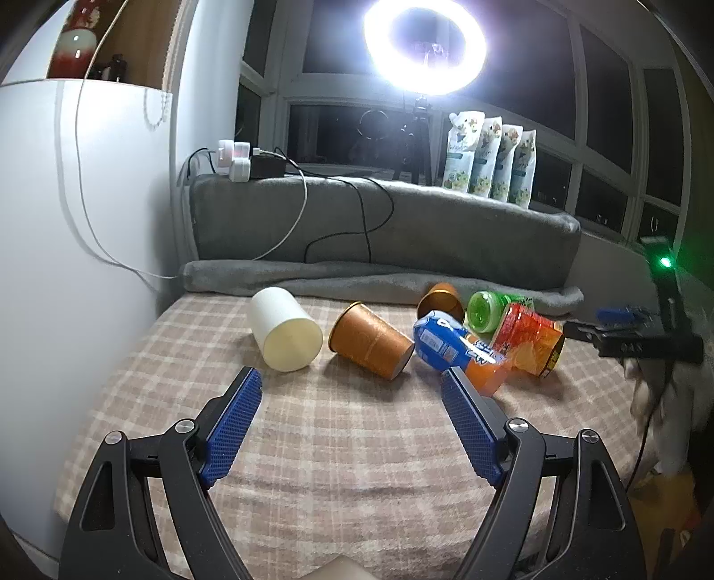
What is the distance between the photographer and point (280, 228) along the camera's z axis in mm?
467

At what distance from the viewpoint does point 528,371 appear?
309 millimetres

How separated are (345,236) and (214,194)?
0.257m

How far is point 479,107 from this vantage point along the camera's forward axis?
96.9cm

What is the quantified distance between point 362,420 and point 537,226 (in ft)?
1.637

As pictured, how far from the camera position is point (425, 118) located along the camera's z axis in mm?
470

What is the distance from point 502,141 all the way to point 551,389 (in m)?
0.596

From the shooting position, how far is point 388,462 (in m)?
0.212

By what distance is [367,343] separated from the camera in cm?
30.0

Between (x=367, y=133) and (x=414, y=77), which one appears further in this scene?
(x=367, y=133)

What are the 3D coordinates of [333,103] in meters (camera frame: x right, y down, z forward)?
(-0.084, -0.853, 0.996)

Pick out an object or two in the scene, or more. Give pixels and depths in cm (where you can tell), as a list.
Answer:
- ring light (424,45)
- red cup (529,341): 29.5 cm
- orange paper cup (371,346): 29.8 cm
- brown cup (440,301): 39.2 cm
- white cabinet (67,246)
- folded grey blanket (357,281): 46.3 cm

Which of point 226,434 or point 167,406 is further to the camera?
point 167,406

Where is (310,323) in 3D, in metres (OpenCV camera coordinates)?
(-0.046, 0.029, 0.297)

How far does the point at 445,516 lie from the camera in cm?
16.1

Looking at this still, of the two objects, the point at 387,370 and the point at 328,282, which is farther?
the point at 328,282

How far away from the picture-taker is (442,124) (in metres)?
1.023

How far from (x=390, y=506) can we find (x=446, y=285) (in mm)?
351
